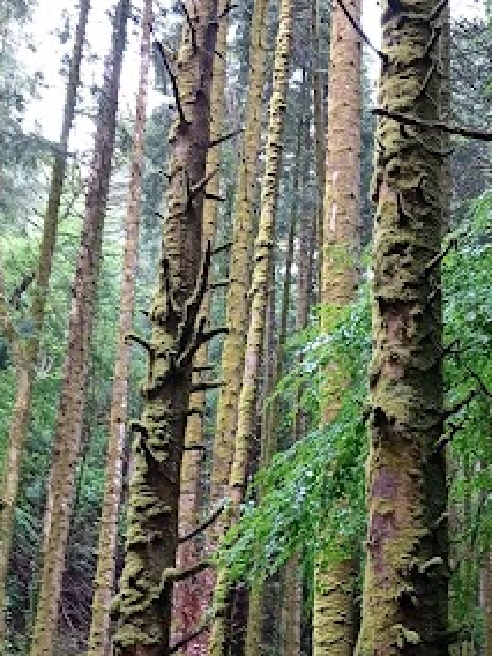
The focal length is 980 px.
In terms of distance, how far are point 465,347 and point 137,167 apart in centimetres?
865

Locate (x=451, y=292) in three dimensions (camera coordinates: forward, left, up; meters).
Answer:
(7.46, -1.56, 0.26)

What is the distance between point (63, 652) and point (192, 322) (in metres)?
21.9

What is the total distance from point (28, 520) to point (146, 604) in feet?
69.0

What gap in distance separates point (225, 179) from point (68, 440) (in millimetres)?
8173

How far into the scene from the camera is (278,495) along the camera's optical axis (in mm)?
7033

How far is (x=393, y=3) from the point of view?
547cm

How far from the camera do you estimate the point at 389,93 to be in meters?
5.36

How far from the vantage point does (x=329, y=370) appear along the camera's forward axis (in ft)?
27.2

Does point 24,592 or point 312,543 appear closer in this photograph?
point 312,543

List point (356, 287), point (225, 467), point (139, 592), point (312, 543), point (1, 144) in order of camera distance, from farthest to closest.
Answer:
point (1, 144) > point (225, 467) > point (356, 287) > point (312, 543) > point (139, 592)

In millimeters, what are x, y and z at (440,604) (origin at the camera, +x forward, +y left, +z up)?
(4404, -902, -1280)

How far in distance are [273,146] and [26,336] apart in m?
8.05

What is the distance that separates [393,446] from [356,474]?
252 cm

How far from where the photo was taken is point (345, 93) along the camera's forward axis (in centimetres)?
1010

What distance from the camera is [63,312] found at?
27711 mm

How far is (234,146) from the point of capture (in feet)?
72.9

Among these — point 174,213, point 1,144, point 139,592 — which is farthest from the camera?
point 1,144

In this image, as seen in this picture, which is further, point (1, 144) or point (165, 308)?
point (1, 144)

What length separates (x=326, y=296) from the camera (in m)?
9.65

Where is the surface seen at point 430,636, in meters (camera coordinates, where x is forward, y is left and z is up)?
(4.28, -0.84, -1.40)

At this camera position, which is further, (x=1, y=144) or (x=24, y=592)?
(x=24, y=592)

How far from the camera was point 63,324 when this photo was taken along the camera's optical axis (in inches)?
1044
